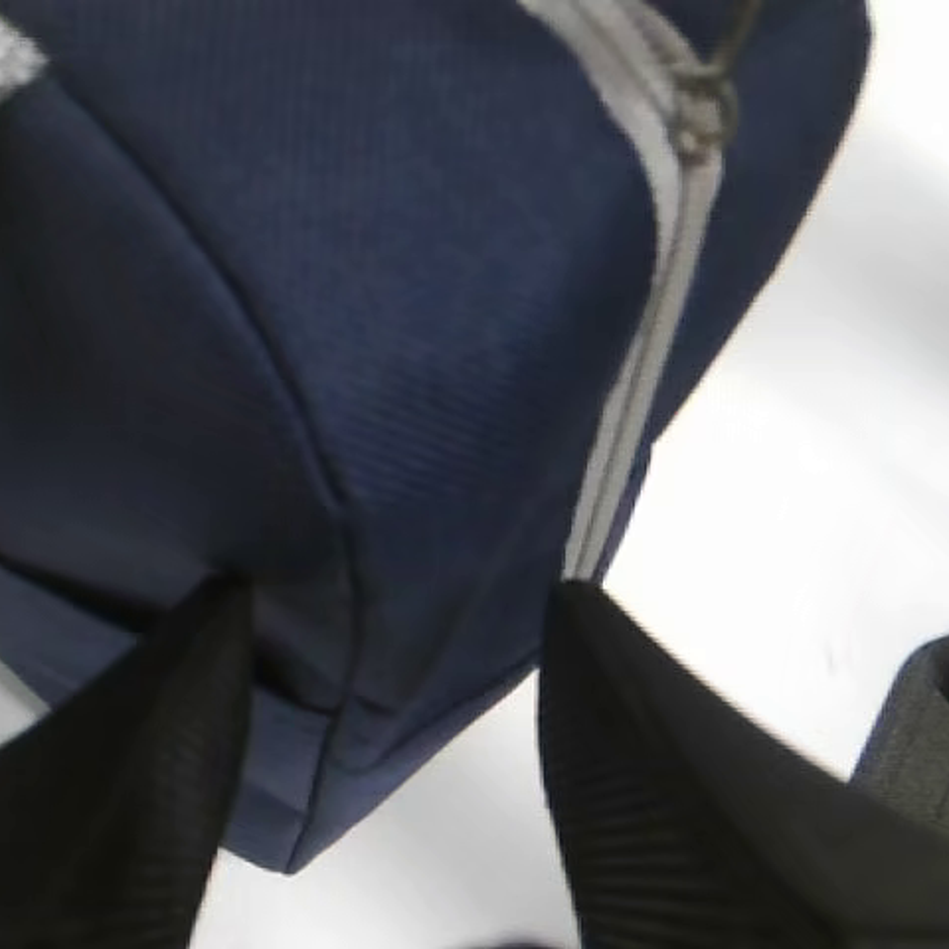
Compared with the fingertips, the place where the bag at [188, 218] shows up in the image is higher.
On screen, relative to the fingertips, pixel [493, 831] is lower.
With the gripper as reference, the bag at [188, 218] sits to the left.
